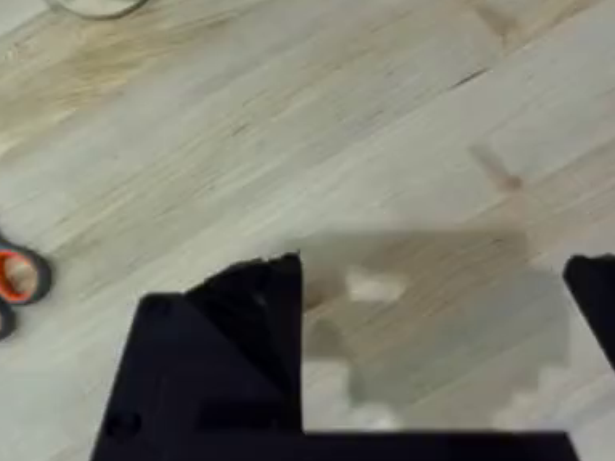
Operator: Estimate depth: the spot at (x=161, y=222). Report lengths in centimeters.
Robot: 44.8 centimeters
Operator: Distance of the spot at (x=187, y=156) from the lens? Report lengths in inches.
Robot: 17.8 inches
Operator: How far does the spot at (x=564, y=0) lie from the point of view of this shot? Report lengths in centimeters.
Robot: 43.5 centimeters
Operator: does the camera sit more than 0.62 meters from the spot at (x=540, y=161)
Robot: no
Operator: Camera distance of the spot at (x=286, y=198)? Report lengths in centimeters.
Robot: 43.9 centimeters
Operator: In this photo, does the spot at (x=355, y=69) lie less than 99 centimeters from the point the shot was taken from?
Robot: yes
